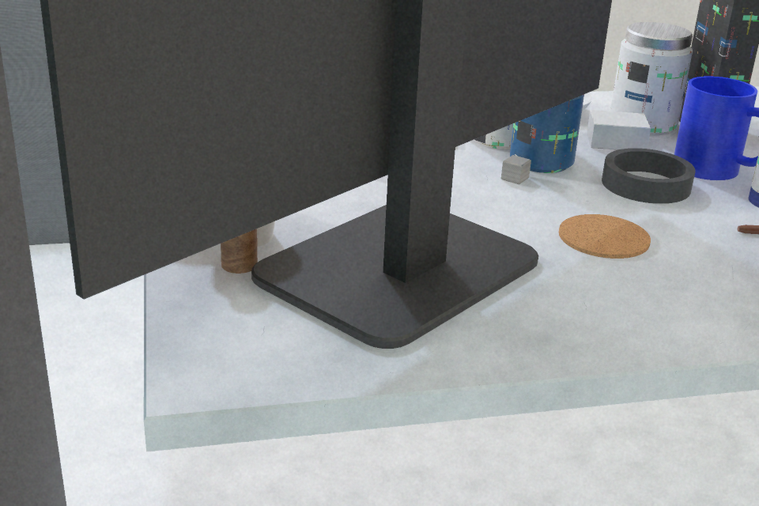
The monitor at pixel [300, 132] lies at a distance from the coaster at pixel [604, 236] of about 36 cm.
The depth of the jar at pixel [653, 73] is 113 cm.
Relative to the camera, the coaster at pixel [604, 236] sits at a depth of 91 cm.
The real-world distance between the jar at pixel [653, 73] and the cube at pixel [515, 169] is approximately 24 cm.
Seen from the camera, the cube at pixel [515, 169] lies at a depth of 102 cm.
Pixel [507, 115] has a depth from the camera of 89 cm.
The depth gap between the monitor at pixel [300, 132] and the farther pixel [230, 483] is 93 cm.
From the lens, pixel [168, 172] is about 61 cm away.
